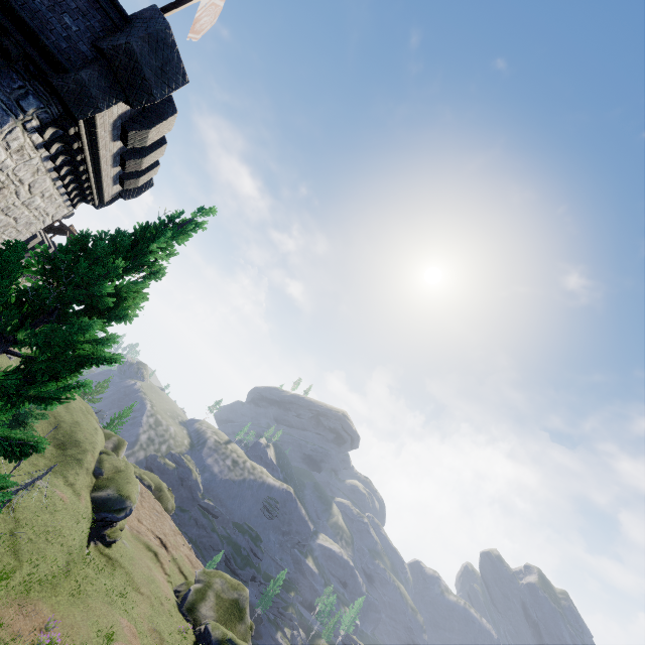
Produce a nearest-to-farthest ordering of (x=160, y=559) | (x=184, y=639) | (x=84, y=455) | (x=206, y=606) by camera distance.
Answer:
(x=184, y=639) < (x=206, y=606) < (x=84, y=455) < (x=160, y=559)

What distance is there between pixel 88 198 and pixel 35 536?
75.2 feet

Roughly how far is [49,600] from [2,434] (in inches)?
888

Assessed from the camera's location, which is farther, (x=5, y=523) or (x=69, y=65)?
(x=5, y=523)

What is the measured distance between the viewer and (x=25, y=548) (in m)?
20.1

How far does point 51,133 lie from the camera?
8898 mm

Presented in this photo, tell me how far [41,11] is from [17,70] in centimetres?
138

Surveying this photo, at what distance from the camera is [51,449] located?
34.1 metres

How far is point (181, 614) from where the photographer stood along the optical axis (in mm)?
32062

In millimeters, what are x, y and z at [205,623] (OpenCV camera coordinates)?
(-11371, 29136, 31234)

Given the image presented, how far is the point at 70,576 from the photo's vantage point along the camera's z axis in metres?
22.3

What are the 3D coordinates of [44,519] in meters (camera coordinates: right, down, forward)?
(-20.33, 14.42, 23.61)

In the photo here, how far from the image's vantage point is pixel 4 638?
1481cm

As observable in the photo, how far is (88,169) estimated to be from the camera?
11602 millimetres

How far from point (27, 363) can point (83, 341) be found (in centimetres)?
105

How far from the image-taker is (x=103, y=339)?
609 centimetres

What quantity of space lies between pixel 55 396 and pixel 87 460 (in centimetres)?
3937

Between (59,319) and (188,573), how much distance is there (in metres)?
58.8

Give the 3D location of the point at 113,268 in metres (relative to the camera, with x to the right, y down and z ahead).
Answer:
(-3.95, -1.02, 6.09)

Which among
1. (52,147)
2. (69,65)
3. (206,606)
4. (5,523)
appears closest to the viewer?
(69,65)

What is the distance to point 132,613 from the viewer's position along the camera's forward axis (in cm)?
2588

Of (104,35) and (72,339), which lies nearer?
(72,339)

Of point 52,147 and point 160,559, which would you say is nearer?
point 52,147
